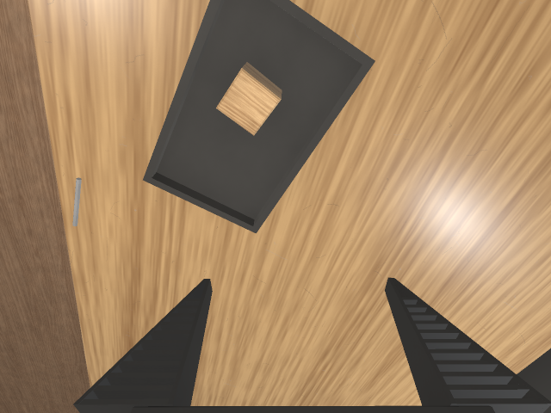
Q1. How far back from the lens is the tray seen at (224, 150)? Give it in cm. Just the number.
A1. 27.9

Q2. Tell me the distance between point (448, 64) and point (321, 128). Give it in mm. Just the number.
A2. 109

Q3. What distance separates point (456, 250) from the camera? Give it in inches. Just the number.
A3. 13.3

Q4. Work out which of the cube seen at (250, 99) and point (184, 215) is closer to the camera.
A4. cube seen at (250, 99)

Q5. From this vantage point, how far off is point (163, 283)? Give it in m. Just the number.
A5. 0.383

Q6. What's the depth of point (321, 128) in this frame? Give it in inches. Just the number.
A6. 9.9

